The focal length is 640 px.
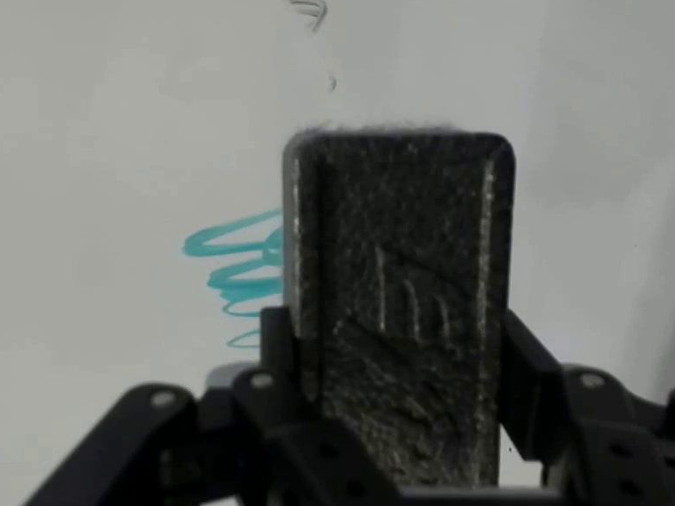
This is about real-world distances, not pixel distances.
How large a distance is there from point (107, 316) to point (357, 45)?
0.160 m

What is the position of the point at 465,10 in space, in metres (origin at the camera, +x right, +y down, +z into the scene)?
(0.053, -0.102, 0.282)

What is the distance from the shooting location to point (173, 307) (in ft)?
0.911

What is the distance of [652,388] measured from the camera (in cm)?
29.5

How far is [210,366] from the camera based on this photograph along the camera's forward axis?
279mm

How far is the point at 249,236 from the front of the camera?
280 mm

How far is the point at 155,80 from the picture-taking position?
27.3 centimetres

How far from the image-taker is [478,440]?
5.88 inches

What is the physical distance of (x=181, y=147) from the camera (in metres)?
0.276

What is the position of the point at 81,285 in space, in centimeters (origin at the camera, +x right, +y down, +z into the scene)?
(-11.3, 1.4, 27.2)

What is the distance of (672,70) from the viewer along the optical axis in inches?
11.62

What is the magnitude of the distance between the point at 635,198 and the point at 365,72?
0.426 feet

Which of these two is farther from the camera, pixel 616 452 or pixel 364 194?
pixel 364 194

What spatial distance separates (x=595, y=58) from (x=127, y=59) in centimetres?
20.0

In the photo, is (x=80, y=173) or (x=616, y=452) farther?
(x=80, y=173)

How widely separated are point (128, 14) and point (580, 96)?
0.645ft

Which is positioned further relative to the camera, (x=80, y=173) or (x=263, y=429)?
(x=80, y=173)

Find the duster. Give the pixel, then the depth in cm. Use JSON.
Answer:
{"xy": [402, 265], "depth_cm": 14.4}
